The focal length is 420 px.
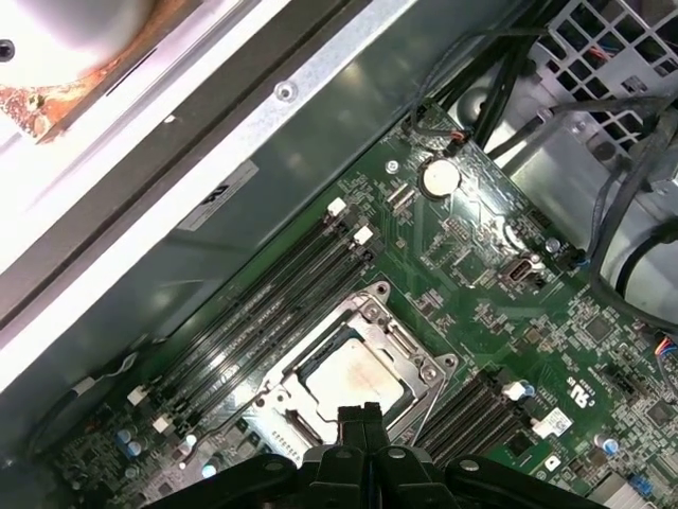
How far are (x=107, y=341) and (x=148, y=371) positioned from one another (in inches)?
2.97

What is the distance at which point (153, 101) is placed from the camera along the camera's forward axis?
0.872 ft

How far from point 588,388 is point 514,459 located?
2.46 inches

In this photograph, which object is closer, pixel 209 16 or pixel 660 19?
pixel 660 19

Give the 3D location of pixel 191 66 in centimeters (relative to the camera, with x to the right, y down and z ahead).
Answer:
(-9.3, -12.3, 26.6)

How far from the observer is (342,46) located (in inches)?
3.52

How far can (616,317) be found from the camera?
0.771 feet

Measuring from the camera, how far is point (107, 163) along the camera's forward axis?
0.27 m

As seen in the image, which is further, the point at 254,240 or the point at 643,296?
the point at 643,296

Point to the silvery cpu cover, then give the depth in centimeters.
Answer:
[415, 360], 23.4 centimeters

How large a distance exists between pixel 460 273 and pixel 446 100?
10.6cm

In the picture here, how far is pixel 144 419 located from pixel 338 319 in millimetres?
125

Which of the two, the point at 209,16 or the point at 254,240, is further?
the point at 209,16

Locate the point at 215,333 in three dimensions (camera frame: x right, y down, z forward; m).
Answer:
(-0.069, 0.042, 0.238)

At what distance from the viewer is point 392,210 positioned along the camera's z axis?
0.782 ft

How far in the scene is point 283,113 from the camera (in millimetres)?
90

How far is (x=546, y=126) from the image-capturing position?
0.25 m

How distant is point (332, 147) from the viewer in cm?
18.7
